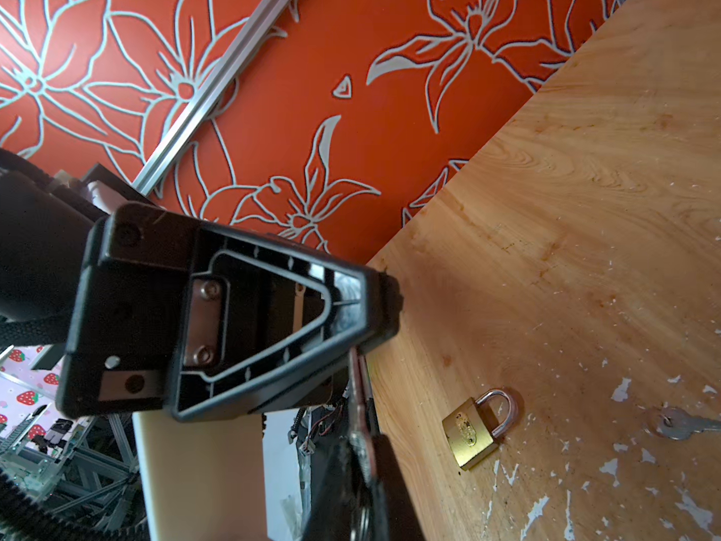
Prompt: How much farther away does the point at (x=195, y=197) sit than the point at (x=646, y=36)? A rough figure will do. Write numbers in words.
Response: Twenty centimetres

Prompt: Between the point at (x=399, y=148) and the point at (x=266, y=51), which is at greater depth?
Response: The point at (x=399, y=148)

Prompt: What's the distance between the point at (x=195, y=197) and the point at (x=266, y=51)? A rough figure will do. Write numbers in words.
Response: Thirty centimetres

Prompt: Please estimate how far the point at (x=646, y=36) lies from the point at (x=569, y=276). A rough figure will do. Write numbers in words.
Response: Forty centimetres

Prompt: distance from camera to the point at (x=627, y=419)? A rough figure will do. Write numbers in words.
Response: Twenty-five centimetres

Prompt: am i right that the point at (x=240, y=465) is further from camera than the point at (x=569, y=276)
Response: No

